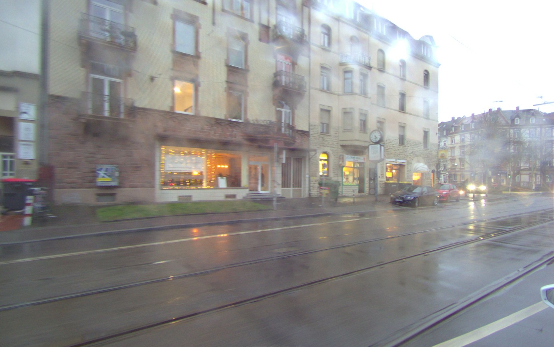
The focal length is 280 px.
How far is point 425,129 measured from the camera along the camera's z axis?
1332 inches

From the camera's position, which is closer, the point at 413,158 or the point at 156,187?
the point at 156,187

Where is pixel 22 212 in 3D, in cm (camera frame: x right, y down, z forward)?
(-903, 125, 997)

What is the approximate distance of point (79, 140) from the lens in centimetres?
1398

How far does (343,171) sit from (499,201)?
31438mm

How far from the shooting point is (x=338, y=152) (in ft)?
81.2

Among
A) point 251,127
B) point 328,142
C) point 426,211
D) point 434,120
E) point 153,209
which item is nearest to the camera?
point 153,209

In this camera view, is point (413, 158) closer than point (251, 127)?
No

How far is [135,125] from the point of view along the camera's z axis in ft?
50.8

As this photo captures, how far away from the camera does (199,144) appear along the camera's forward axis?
17.6m

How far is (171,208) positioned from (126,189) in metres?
4.98

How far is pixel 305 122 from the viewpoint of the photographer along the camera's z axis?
22665 millimetres

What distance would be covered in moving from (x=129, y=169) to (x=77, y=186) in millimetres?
2406

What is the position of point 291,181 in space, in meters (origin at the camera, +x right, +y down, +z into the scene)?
(0.99, 0.46, 22.15)

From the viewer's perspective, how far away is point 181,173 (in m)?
20.4

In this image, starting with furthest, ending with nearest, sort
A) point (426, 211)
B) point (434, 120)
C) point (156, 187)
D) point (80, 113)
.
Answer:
point (434, 120) > point (156, 187) > point (426, 211) > point (80, 113)

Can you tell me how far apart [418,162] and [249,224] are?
2538 cm

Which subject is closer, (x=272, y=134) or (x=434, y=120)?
(x=272, y=134)

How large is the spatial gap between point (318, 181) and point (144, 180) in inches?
436

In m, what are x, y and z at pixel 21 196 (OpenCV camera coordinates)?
(-9.73, 0.74, 10.74)

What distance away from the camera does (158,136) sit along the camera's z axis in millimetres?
15383

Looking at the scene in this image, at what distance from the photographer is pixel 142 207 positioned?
1214 cm

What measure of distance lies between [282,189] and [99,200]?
1180 cm
